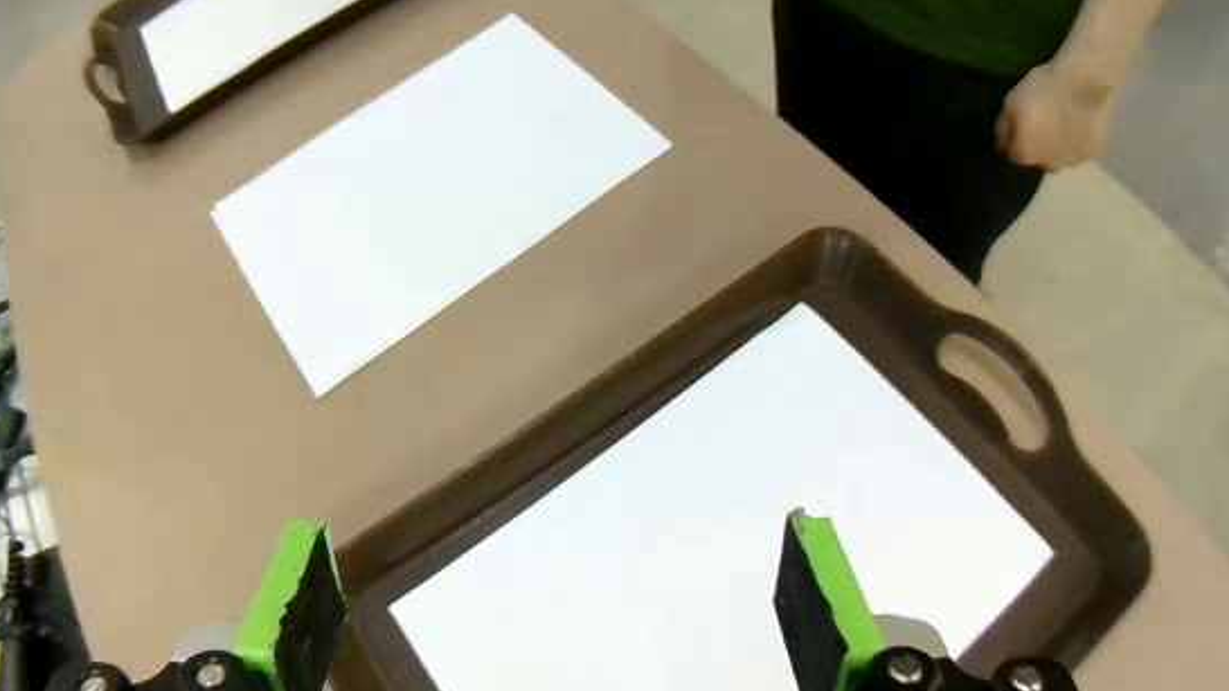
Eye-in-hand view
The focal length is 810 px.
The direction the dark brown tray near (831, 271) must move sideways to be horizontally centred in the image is left.
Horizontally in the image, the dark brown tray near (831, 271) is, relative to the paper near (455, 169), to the right.
